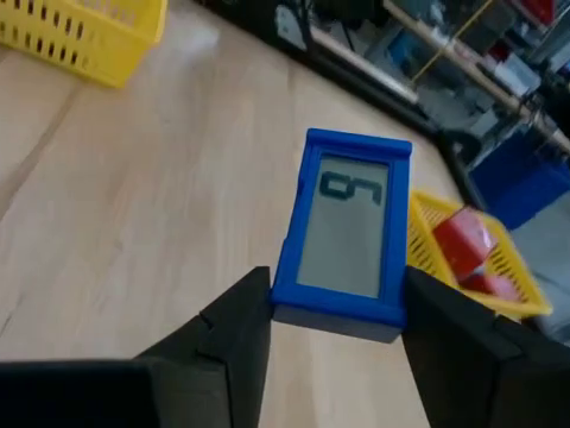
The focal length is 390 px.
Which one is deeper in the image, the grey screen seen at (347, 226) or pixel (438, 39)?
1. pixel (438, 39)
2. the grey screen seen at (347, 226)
1.
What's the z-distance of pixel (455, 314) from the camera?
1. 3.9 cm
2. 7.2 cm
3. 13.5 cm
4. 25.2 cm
2.
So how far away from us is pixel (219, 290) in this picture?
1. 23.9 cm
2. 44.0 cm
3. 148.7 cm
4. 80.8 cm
1.
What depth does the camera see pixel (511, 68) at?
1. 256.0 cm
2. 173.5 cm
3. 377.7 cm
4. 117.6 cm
1.
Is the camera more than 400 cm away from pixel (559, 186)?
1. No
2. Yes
1.
